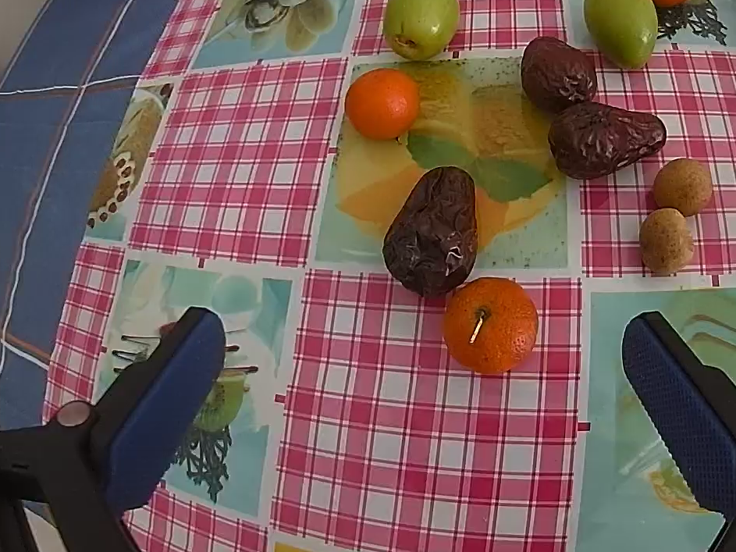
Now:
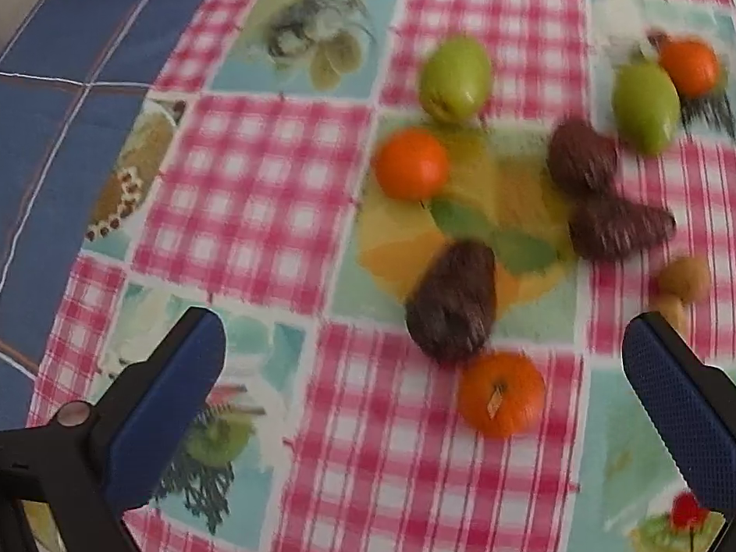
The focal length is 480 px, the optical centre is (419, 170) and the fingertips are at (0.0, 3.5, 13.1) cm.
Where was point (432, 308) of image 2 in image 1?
[406, 238]
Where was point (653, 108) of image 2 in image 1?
[628, 18]
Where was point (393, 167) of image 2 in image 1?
[363, 108]
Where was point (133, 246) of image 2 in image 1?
[130, 225]
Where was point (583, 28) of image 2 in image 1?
out of view
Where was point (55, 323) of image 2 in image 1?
[63, 312]
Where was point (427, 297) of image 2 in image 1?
[402, 228]
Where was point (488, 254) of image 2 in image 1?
[467, 181]
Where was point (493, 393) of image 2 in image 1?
[477, 321]
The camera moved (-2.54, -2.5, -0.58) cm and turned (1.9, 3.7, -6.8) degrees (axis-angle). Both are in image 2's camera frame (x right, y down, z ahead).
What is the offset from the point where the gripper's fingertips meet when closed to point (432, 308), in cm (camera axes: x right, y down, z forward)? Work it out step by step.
In image 1: (406, 238)
Lens distortion: small
Corrected for the turn = (406, 238) rotated by (-1.9, -3.7, 6.8) degrees = (366, 251)
Disparity in x = 366 - 432 = -66 px
Pixels from centre = 366 - 419 = -53 px
Depth = (focal length * move right - pixels from centre * move ahead) / disparity = (480 * (-2.54) - (-53) * (-0.58)) / (-66) = (-1219.2 - 30.74) / (-66) = -1249.94 / (-66) = 18.9 cm
Right of the camera ≈ 0.5 cm
Down from the camera ≈ 5.6 cm
Offset = (right, down, depth) - fingertips = (0.5, 5.6, 18.9) - (0.0, 3.5, 13.1) = (0.5, 2.1, 5.8) cm
Is that point where the fingertips would close? no
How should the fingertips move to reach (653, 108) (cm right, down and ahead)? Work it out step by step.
In image 1: (628, 18)
Lens distortion: noticeable, but triangulation still works here
Corrected for the turn = (628, 18) rotated by (-1.9, -3.7, 6.8) degrees = (605, 62)
Disparity in x = 605 - 653 = -48 px
Pixels from centre = 605 - 419 = 186 px
Depth = (focal length * move right - pixels from centre * move ahead) / disparity = (480 * (-2.54) - 186 * (-0.58)) / (-48) = (-1219.2 - (-107.88)) / (-48) = -1111.32 / (-48) = 23.2 cm
Right of the camera ≈ 12.5 cm
Down from the camera ≈ -3.3 cm
Offset = (right, down, depth) - fingertips = (12.5, -3.3, 23.2) - (0.0, 3.5, 13.1) = (12.5, -6.8, 10.1) cm
Is that point where the fingertips would close? no
